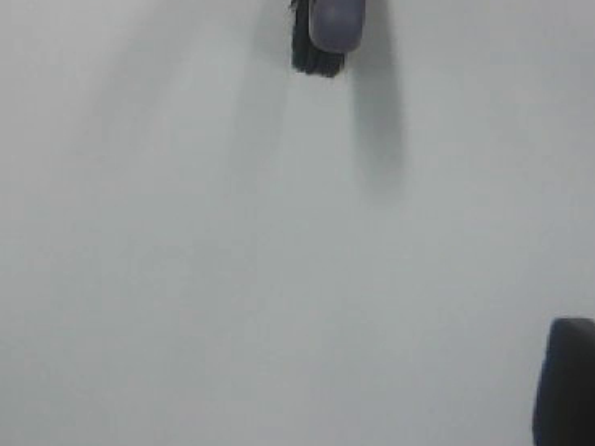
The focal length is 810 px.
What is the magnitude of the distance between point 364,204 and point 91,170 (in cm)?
16.7

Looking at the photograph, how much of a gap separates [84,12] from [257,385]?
0.335 m

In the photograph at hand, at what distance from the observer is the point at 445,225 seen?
0.482m

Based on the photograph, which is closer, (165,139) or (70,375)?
(70,375)

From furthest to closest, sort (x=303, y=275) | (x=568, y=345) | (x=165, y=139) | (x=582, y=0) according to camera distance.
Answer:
(x=582, y=0), (x=165, y=139), (x=303, y=275), (x=568, y=345)

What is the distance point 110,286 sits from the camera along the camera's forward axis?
43.2 cm

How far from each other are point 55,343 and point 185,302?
0.068 metres

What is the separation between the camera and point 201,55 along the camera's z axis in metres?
0.569

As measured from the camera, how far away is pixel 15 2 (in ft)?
1.945

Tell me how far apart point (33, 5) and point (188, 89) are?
152mm

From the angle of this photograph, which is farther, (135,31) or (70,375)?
(135,31)

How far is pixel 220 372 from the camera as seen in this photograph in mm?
406

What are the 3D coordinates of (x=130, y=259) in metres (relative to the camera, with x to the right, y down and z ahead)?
(-0.092, 0.020, 0.444)

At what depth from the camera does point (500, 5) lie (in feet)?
2.097

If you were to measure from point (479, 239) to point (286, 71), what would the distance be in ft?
0.601

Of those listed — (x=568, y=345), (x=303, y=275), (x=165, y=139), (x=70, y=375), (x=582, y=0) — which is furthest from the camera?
(x=582, y=0)

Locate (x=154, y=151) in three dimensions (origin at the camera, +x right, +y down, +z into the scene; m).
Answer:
(-0.090, -0.045, 0.502)

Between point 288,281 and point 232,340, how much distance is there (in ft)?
0.158

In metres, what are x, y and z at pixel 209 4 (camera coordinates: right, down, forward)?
(-0.068, -0.169, 0.611)

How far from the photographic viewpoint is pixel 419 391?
40.9 centimetres

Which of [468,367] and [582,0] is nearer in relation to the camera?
[468,367]

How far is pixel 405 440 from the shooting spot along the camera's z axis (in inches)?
15.44

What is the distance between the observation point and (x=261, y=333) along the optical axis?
42.2cm
